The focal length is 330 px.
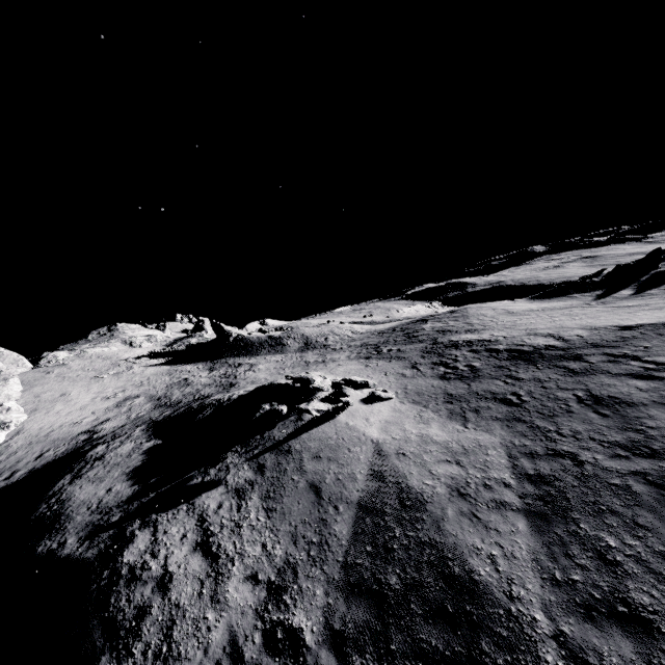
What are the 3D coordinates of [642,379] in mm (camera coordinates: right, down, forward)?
(10523, 1604, 11281)

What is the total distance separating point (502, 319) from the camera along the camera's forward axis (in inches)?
1048

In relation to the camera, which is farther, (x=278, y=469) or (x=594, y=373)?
(x=594, y=373)

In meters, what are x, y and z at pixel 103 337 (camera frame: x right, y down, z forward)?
(-41.21, 0.84, 59.81)

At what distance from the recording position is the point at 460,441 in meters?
10.5

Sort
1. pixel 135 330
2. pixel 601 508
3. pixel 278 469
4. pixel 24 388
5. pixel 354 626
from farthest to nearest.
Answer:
1. pixel 135 330
2. pixel 24 388
3. pixel 278 469
4. pixel 601 508
5. pixel 354 626

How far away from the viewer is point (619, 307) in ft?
76.1

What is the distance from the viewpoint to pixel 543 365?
14617mm

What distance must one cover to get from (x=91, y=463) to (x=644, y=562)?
1879 cm

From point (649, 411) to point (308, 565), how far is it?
1028 cm

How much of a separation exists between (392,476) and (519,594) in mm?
4065

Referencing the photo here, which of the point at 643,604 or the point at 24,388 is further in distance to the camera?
the point at 24,388

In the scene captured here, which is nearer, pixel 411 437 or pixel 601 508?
pixel 601 508

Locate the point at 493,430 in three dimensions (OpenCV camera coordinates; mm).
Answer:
(5220, 3193, 10812)

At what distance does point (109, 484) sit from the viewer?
1254 centimetres

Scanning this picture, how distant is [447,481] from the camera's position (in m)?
8.94

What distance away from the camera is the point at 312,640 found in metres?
6.27

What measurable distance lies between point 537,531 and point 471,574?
179 centimetres

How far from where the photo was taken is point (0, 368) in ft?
128

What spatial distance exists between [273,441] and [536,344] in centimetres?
1443

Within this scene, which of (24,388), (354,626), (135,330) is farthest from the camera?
(135,330)

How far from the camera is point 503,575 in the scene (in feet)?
20.7

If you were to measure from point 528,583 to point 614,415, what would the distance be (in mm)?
6412
